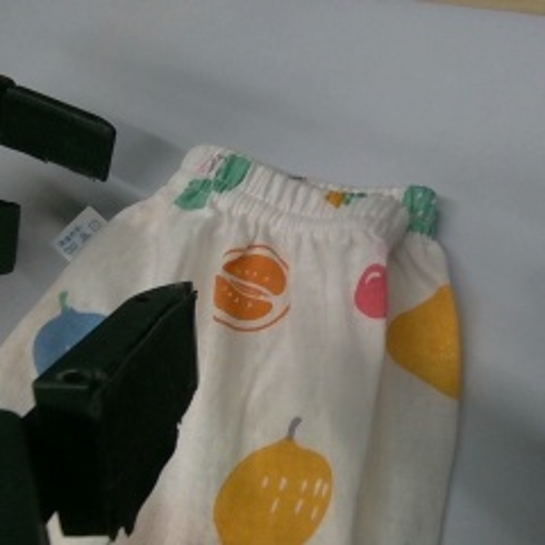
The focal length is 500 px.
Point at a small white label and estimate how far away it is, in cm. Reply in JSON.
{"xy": [66, 239], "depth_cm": 19.7}
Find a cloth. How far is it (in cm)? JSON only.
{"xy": [309, 462], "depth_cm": 12.7}
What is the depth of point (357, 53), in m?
0.220
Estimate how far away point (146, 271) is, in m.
0.153
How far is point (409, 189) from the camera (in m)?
0.158
